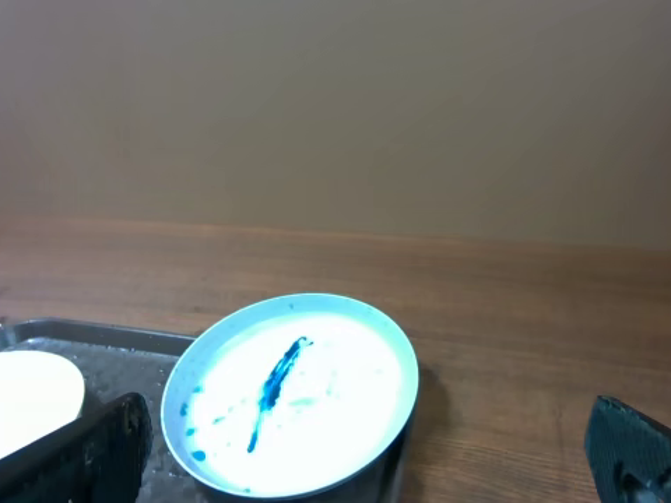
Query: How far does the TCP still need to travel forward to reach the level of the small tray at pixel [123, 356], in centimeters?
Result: 25.4 cm
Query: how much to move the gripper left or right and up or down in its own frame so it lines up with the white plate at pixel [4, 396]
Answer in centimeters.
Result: left: 29.3 cm, down: 18.4 cm
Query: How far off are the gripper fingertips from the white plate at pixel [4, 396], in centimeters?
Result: 40.2 cm
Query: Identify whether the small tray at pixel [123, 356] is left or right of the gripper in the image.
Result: left
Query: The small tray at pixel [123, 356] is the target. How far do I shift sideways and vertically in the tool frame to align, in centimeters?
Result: left: 22.2 cm, down: 18.4 cm
